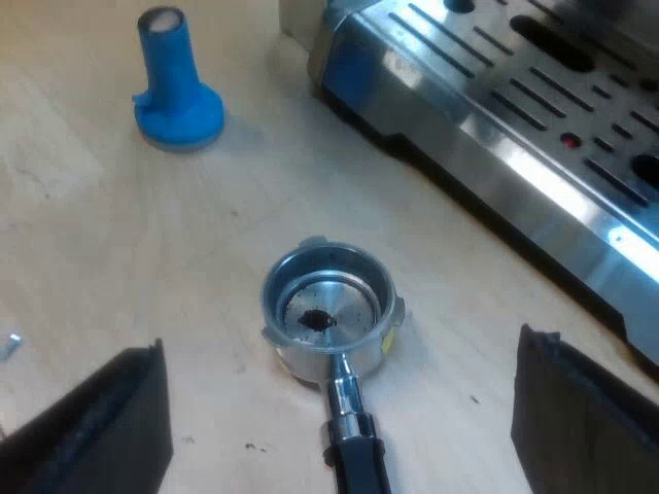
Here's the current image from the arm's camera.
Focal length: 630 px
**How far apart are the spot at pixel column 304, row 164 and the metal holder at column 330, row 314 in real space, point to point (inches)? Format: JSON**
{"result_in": 4.5}

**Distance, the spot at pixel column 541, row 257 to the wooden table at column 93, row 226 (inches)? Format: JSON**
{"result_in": 9.5}

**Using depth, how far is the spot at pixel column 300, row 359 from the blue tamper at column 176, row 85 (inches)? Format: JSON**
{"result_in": 6.8}

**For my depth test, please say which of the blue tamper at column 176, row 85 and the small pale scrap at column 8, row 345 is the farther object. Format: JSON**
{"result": "blue tamper"}

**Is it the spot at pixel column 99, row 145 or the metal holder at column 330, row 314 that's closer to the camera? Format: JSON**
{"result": "metal holder at column 330, row 314"}

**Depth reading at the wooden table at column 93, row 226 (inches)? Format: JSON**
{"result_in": 13.3}

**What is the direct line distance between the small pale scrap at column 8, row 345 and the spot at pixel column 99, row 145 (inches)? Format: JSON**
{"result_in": 5.1}

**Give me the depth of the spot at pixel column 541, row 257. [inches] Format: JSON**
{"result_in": 13.6}

